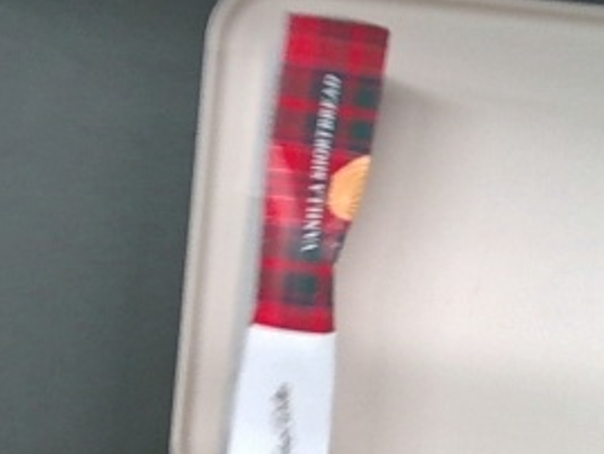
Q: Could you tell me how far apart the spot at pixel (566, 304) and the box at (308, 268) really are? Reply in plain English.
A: The segment joining the spot at pixel (566, 304) and the box at (308, 268) has a length of 17.9 cm.
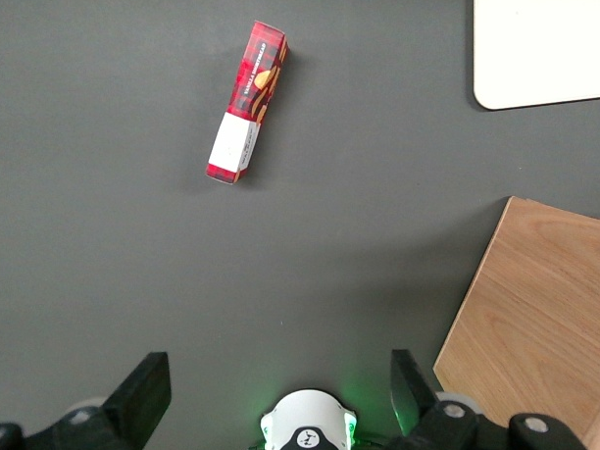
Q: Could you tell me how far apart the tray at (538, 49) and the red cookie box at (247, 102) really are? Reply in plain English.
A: The segment joining the tray at (538, 49) and the red cookie box at (247, 102) has a length of 45.2 cm.
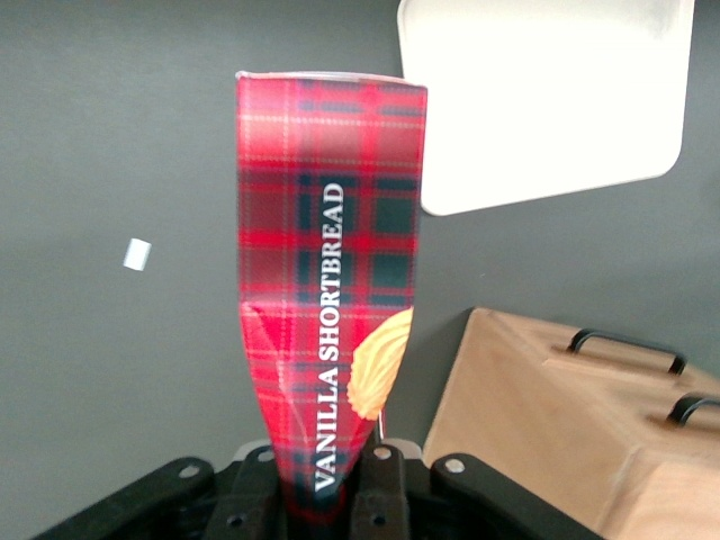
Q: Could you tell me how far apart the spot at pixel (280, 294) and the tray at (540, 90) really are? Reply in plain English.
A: The segment joining the spot at pixel (280, 294) and the tray at (540, 90) has a length of 56.5 cm.
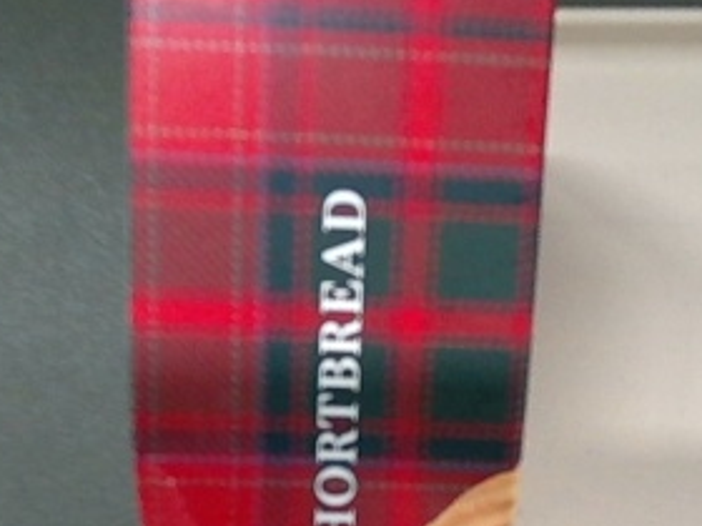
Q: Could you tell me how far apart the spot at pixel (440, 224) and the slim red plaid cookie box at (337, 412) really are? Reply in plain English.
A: The segment joining the spot at pixel (440, 224) and the slim red plaid cookie box at (337, 412) has a length of 2.0 cm.
